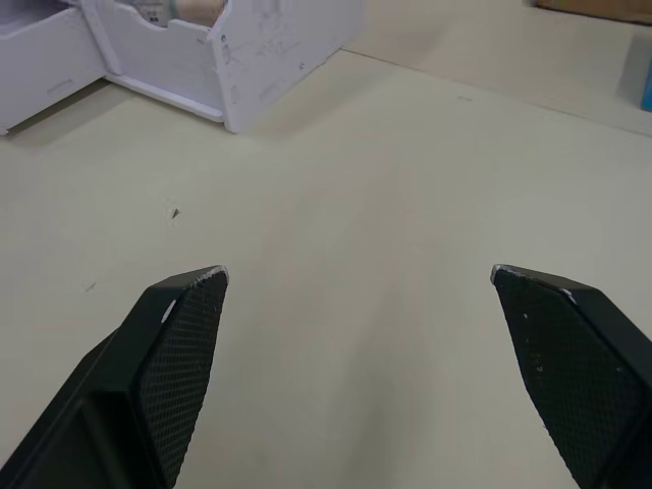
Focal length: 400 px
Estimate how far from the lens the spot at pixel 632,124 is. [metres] Roughly 0.277 metres.
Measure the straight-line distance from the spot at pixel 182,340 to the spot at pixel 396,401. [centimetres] Close to 10.9 centimetres.
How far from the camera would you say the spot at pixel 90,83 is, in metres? Looks like 0.304 metres.
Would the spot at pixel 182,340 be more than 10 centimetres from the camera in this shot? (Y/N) N
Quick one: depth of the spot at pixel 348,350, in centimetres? It's about 17.2 centimetres away.
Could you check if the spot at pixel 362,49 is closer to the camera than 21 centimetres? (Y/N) N
